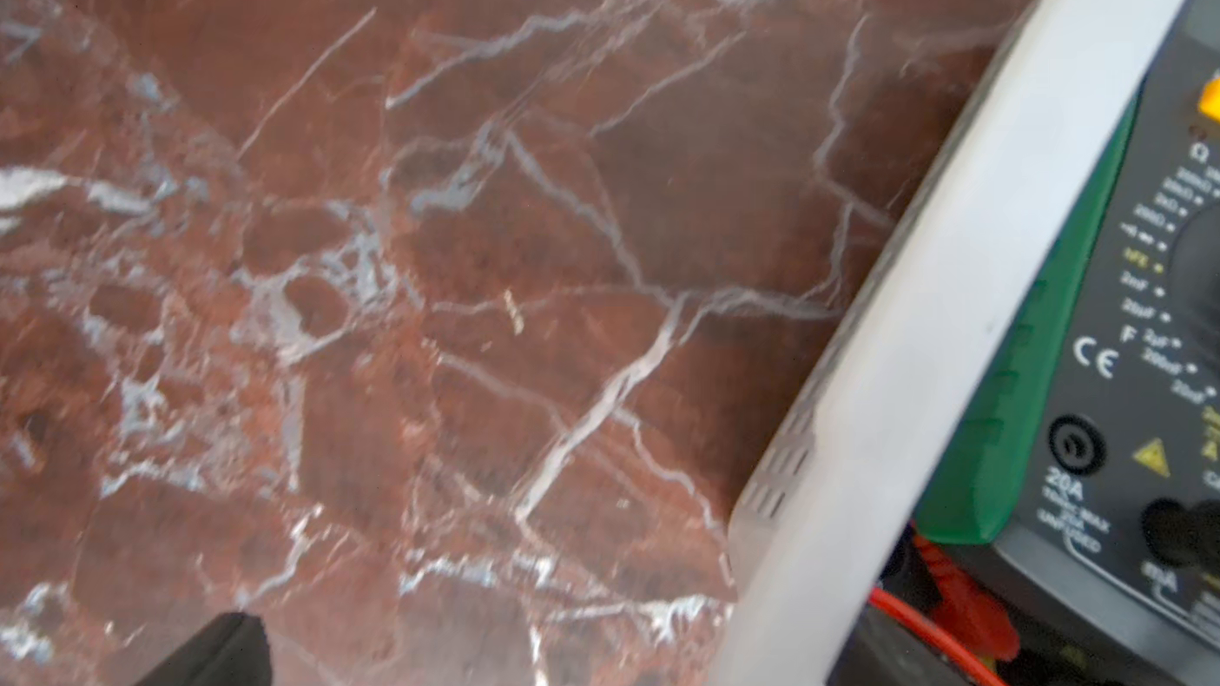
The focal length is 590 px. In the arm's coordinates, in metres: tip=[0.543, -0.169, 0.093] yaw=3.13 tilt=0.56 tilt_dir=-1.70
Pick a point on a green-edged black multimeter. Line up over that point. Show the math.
Green-edged black multimeter: at (1183, 376)
Going straight down, the gripper lands at: (525, 516)
Offset right in the image ≈ 0.129 m
Offset up in the image ≈ 0.039 m
Image right, in the arm's axes = (cos(yaw), sin(yaw)) = (cos(3.13), sin(3.13)) = (-1.000, 0.012)
Image up, in the arm's axes = (-sin(yaw), cos(yaw)) = (-0.012, -1.000)
Move = offset right × image right + offset up × image up = 0.129 × (-1.000, 0.012) + 0.039 × (-0.012, -1.000) = (-0.129, -0.037) m
New position = tip + move = (0.543, -0.169) + (-0.129, -0.037) = (0.414, -0.206) m
Length of the move = √((-0.129)² + (-0.037)²) = 0.134 m
Lined up before the move (within 0.02 m)? 0.134 ≥ 0.02, so no
